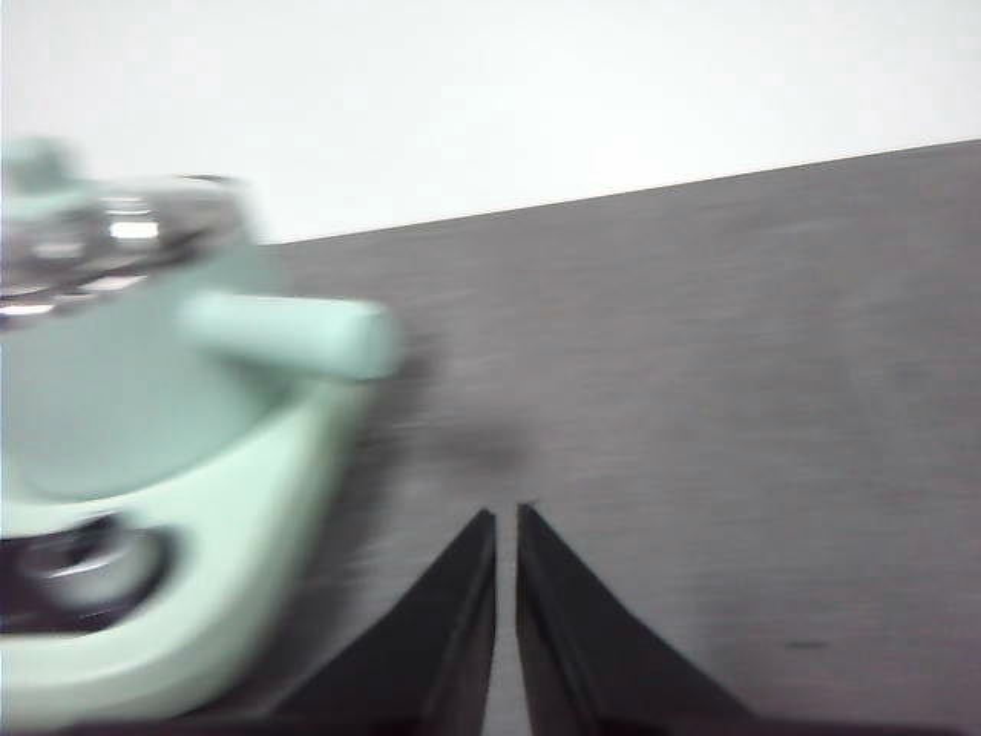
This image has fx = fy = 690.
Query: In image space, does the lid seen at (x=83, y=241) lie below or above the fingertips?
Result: above
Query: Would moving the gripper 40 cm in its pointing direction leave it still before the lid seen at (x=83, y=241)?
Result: no
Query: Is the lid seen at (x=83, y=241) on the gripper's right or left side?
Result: left
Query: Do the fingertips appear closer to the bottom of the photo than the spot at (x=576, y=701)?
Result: no
